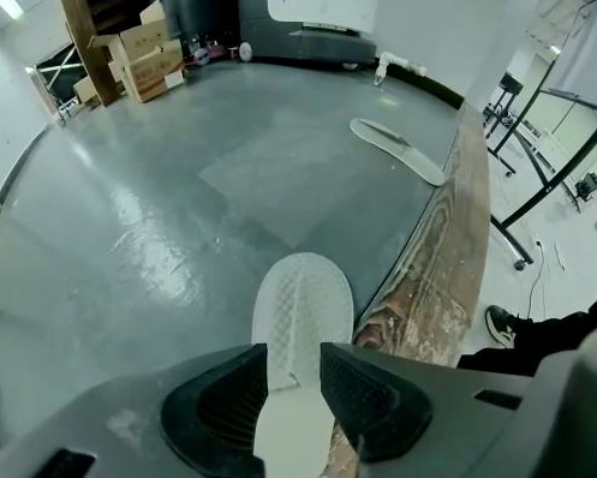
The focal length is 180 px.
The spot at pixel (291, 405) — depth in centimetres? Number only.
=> 14.6
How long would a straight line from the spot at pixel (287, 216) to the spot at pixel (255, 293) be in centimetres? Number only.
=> 12.1
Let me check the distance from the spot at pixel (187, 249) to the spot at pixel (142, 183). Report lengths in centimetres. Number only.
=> 22.6
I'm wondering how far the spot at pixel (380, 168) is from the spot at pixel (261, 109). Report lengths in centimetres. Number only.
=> 37.3
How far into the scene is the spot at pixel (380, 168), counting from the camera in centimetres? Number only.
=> 34.9
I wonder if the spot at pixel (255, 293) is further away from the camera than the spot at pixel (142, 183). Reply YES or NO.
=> NO
